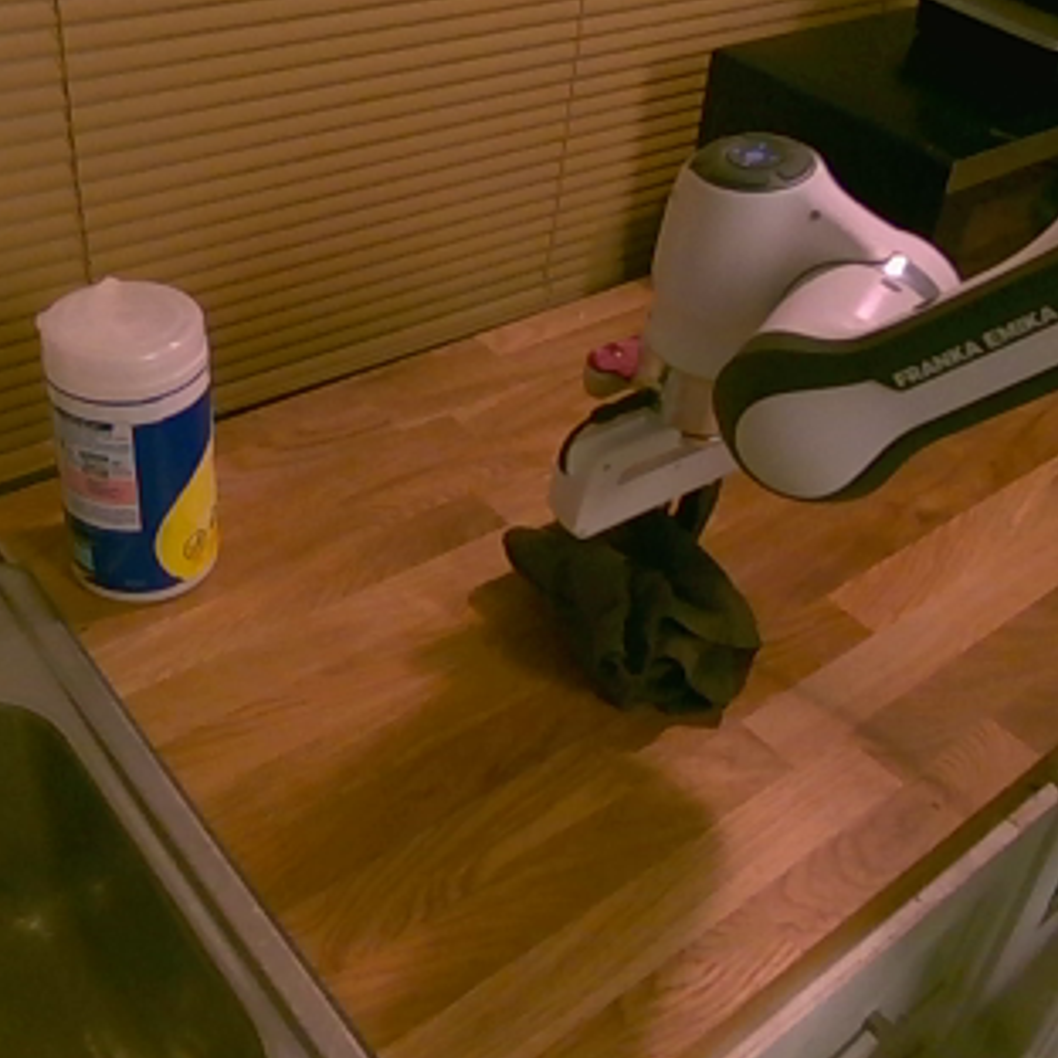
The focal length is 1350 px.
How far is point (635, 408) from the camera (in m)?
0.827
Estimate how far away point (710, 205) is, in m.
0.734
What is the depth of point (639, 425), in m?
0.834
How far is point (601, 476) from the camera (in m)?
0.830
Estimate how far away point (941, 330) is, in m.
0.624
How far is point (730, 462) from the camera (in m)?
0.907
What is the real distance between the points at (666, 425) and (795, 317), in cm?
15.5
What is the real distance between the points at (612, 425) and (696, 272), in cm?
12.0
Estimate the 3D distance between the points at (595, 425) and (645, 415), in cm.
4.2
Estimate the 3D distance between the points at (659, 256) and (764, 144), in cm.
8.6
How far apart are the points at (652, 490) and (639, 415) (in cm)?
6.2
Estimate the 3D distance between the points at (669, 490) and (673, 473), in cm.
1.6
